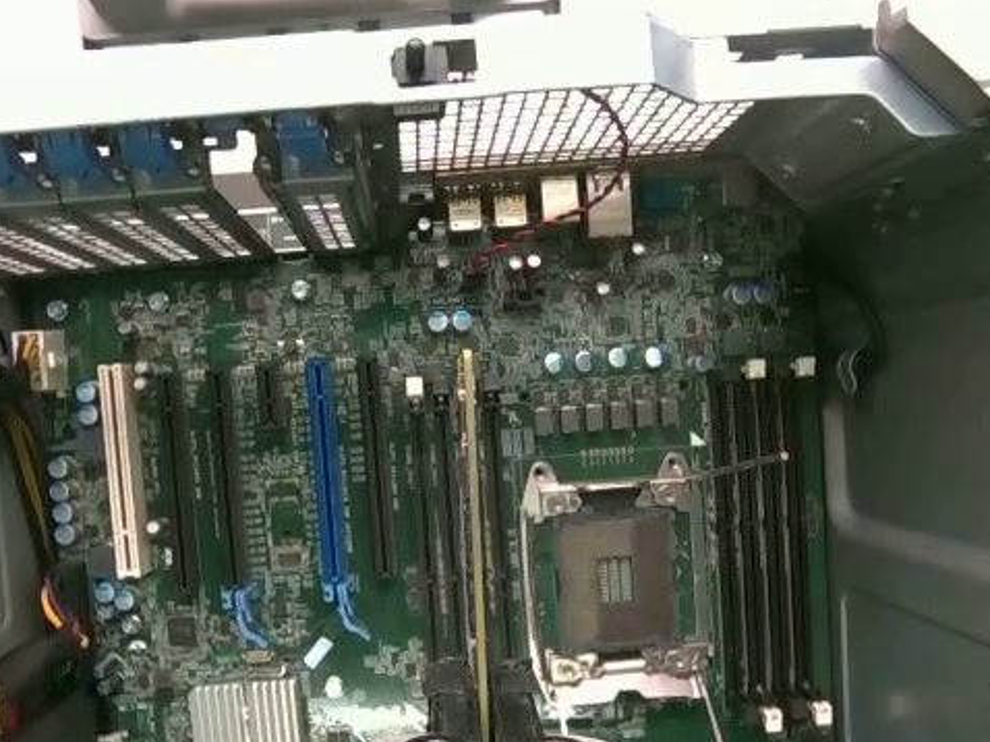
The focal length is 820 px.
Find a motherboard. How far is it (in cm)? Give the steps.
Pixel: (346, 473)
Edge pixels: (52, 516), (819, 468)
Apparent span = √((819 - 52)² + (516 - 468)²) = 769 px
Physical span ≈ 31.8 cm
Depth = focal length · physical span / apparent span = 820 · 31.8 / 769 = 33.9 cm
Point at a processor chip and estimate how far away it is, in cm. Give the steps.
Pixel: (614, 556)
Edge pixels: (615, 512), (615, 651)
Apparent span = 651 - 512 = 139 px
Physical span ≈ 5.9 cm
Depth = focal length · physical span / apparent span = 820 · 5.9 / 139 = 34.8 cm
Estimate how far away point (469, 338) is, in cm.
33.8
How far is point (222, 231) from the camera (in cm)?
27.9
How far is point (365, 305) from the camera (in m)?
0.337
